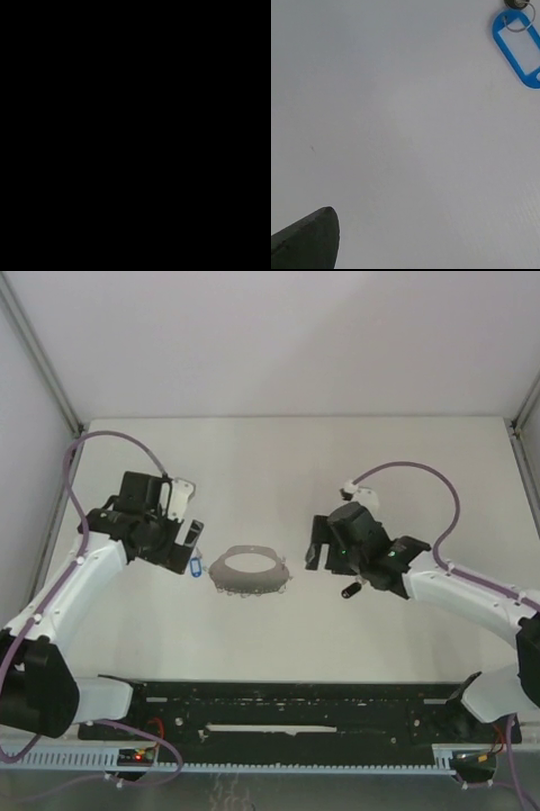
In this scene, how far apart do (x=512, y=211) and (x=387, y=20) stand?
0.470 ft

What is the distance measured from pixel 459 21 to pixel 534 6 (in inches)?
1.71

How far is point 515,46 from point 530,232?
0.12 meters

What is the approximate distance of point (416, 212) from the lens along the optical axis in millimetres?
282

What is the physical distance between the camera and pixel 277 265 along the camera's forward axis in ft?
0.34

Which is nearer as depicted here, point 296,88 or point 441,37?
point 441,37

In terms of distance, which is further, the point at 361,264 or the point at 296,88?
the point at 361,264

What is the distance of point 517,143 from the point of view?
9.84 inches

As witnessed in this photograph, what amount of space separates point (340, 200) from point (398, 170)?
0.166ft

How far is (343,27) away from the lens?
260 mm

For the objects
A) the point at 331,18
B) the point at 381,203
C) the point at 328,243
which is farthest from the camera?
the point at 381,203

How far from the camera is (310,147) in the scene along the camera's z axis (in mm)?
289

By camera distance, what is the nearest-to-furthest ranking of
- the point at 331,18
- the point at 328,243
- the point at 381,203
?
1. the point at 328,243
2. the point at 331,18
3. the point at 381,203

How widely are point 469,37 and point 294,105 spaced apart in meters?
0.12

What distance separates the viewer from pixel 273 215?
31.3 cm

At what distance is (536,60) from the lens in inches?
9.19

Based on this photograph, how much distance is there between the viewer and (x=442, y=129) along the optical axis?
0.855 ft

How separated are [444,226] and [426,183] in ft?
0.11

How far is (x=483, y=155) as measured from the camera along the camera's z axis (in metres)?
0.26

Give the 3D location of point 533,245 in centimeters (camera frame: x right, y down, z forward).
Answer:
(8.7, 7.6, 26.6)

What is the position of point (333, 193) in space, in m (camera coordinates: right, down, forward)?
(-0.049, 0.042, 0.295)

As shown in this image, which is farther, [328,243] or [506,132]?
[506,132]

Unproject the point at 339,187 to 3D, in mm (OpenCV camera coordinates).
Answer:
(-45, 37, 292)
